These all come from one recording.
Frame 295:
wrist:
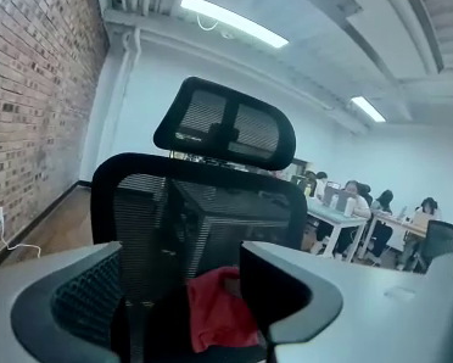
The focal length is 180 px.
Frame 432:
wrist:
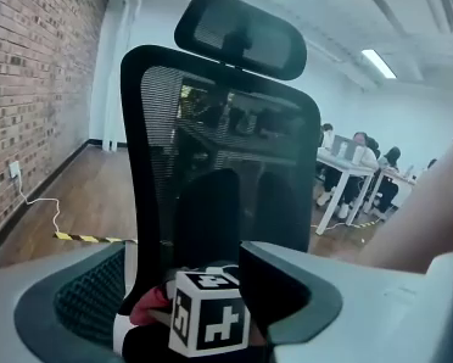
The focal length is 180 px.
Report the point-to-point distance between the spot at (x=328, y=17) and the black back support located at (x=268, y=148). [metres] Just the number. 3.67
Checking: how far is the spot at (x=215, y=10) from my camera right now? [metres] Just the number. 0.30
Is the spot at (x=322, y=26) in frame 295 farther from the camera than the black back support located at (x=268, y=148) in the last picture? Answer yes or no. yes
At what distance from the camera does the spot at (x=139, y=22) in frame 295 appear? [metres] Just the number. 1.56
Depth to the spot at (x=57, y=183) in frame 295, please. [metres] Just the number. 1.48
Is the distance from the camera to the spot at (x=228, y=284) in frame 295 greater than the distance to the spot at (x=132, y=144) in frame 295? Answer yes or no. no
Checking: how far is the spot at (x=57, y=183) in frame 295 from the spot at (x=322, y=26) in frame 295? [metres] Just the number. 3.74
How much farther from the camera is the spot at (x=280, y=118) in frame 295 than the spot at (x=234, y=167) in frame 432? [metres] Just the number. 0.07
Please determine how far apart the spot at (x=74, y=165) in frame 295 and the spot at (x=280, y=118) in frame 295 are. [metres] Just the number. 2.62
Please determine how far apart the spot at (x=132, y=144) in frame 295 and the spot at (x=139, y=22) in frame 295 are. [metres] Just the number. 1.68
